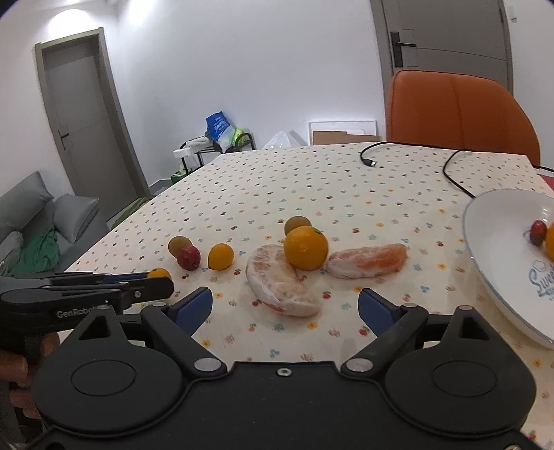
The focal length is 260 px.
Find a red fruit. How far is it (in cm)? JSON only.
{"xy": [189, 255], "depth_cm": 24.7}
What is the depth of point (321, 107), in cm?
159.0
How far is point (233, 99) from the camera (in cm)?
180.0
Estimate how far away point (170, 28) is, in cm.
155.6
